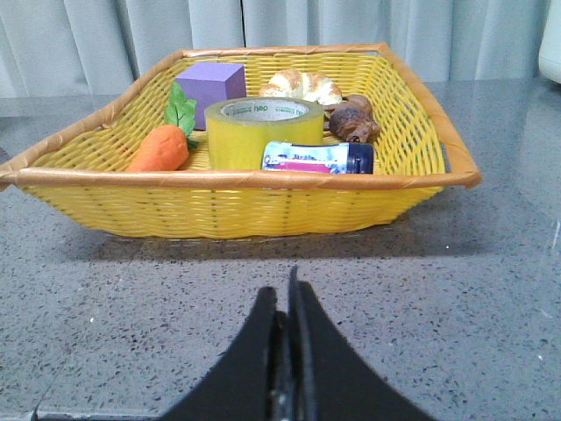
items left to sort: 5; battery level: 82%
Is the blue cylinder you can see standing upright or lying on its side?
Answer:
Lying on its side.
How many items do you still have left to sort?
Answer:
5 items.
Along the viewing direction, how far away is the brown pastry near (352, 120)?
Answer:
435 mm
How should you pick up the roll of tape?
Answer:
Grip it gently by its outer sides and lift straight up.
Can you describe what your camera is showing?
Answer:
A yellow basket with a brown rim sits on a speckled grey surface, holding a roll of tape, a purple block, a toy carrot, bread-like items and a small blue cylinder, with a dark gripper in the foreground.
